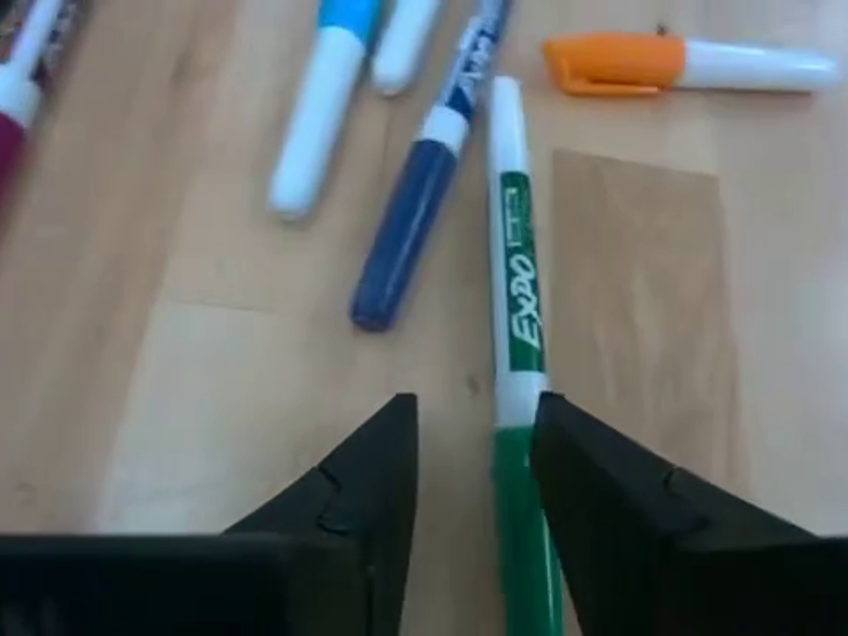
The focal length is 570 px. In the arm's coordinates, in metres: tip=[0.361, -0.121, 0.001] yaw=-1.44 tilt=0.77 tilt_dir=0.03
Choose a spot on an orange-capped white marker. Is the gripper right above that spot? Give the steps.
Orange-capped white marker: pixel (606, 64)
Spot straight below the gripper: (470, 438)
Error right in the image: about 0.038 m
Error up in the image: about 0.099 m
Image right, in the arm's axes = (cos(yaw), sin(yaw)) = (cos(-1.44), sin(-1.44)) = (0.130, -0.991)
Image up, in the arm's axes = (-sin(yaw), cos(yaw)) = (0.991, 0.130)
Move = error right * image right + error up * image up = 0.038 * (0.130, -0.991) + 0.099 * (0.991, 0.130) = (0.103, -0.025) m
New position = tip + move = (0.361, -0.121) + (0.103, -0.025) = (0.464, -0.146) m
Length of the move = sqrt(0.103^2 + (-0.025)^2) = 0.106 m
Lined up (within 0.02 m)? 0.106 >= 0.02, so no
